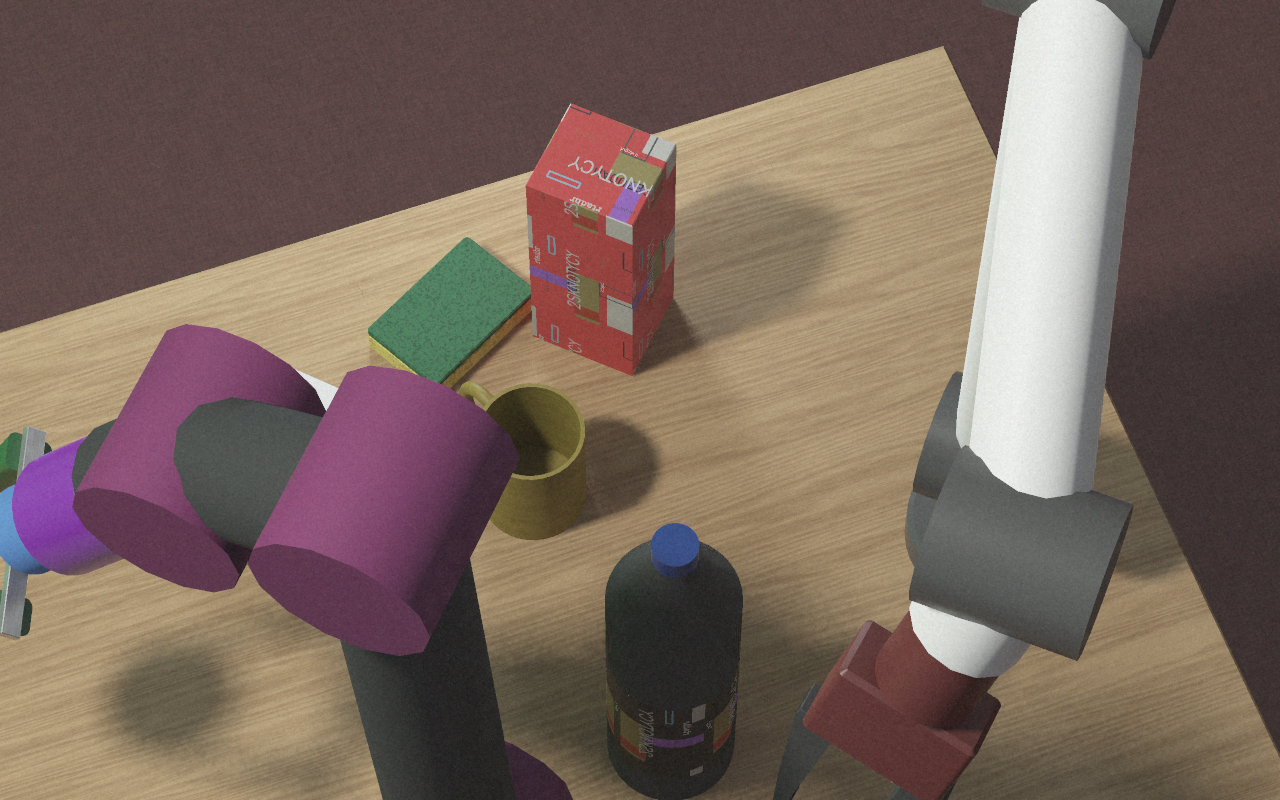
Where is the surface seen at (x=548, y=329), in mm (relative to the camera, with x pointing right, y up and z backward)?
(-66, 51, -2728)

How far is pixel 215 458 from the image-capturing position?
2042 millimetres

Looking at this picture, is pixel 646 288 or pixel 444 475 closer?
pixel 444 475

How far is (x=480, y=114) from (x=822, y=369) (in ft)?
3.610

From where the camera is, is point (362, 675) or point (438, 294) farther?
point (438, 294)

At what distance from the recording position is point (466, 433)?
6.380 ft

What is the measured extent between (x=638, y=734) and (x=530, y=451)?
0.289 m

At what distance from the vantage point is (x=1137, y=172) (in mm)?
3734

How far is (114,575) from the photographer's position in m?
2.658

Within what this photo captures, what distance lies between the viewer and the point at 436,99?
3.773 metres

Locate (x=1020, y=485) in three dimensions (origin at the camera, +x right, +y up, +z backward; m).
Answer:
(0.199, -0.045, -1.967)

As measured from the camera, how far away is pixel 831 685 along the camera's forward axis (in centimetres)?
208.4

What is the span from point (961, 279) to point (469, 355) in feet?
1.209

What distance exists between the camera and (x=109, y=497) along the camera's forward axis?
6.834 feet

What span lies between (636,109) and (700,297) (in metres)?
1.027

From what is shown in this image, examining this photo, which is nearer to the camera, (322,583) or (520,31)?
(322,583)

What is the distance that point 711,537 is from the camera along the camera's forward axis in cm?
267.3
